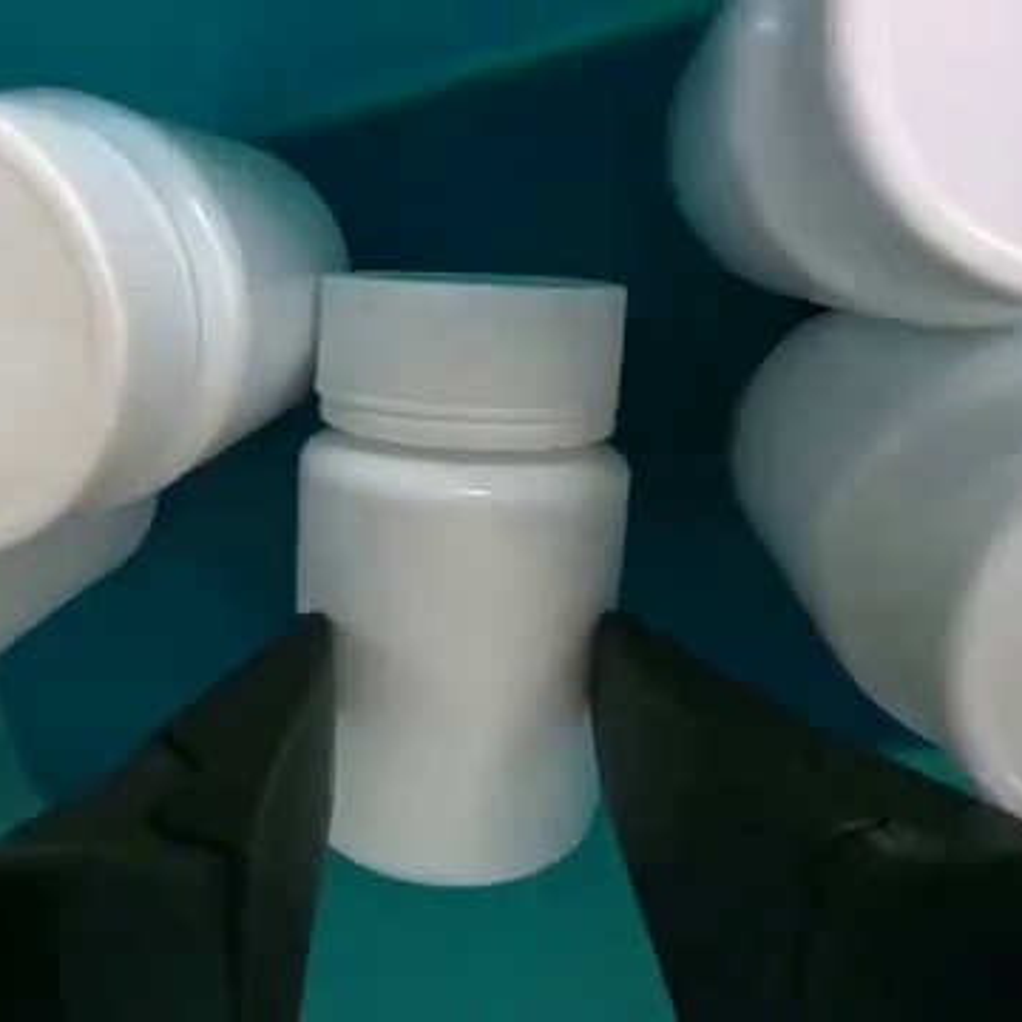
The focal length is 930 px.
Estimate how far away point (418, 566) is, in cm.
9.6
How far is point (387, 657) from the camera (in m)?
0.099
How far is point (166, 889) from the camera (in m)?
0.047
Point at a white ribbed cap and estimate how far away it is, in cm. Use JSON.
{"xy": [466, 359], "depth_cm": 9.2}
